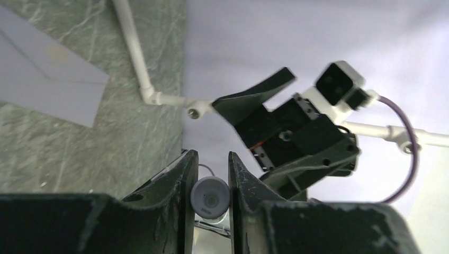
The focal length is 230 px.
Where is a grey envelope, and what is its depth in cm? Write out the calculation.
Position in the image: (52, 83)
Edges: (32, 109), (54, 40)
Size in pixels = √((54 − 32)² + (109 − 40)²) = 72 px
Physical size ≈ 10.8 cm
Depth = focal length × physical size ÷ size in pixels = 230 × 10.8 ÷ 72 = 34.5 cm
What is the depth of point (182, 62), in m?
0.784
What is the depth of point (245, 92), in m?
0.252
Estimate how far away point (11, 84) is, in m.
0.297
